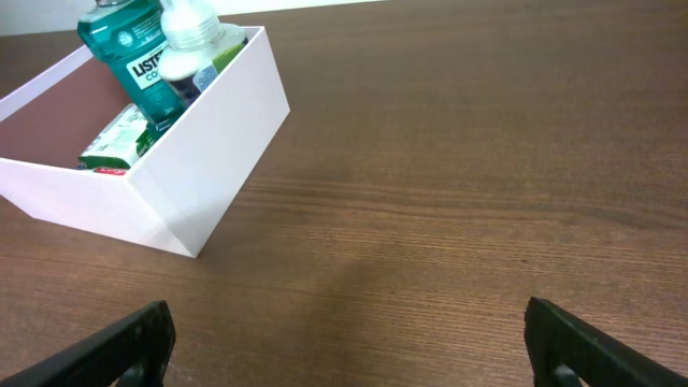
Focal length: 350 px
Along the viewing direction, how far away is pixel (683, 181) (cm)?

24.8 cm

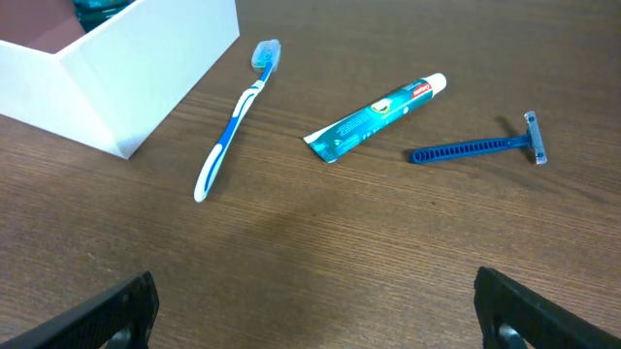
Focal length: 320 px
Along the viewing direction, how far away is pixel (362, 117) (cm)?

26.2 cm

